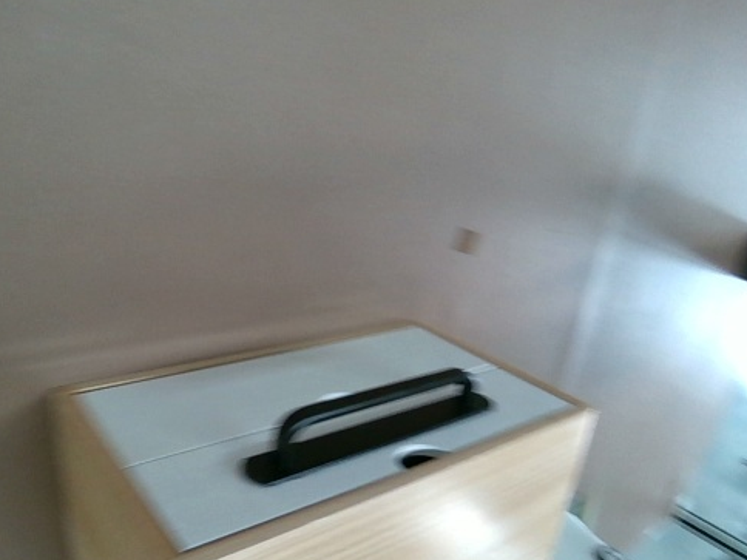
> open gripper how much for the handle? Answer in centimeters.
3.9 centimetres.
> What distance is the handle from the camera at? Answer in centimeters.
39.6 centimetres.
